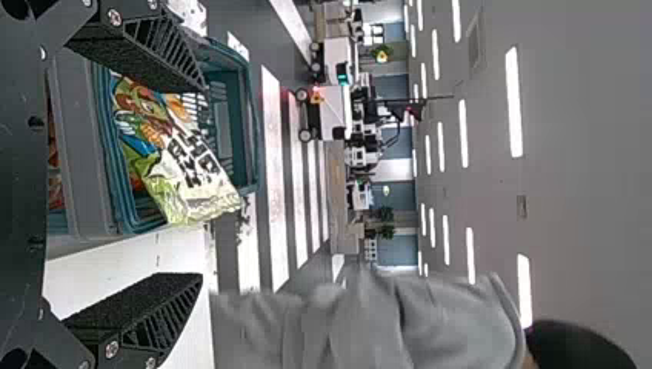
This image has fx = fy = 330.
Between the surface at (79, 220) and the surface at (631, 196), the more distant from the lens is the surface at (631, 196).
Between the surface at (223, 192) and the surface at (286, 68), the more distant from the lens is the surface at (286, 68).
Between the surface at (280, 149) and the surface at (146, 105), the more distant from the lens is the surface at (280, 149).
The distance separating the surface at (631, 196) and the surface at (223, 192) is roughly 279 centimetres.
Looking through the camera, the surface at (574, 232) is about 282 centimetres away.
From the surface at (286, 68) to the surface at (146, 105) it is 410 centimetres.
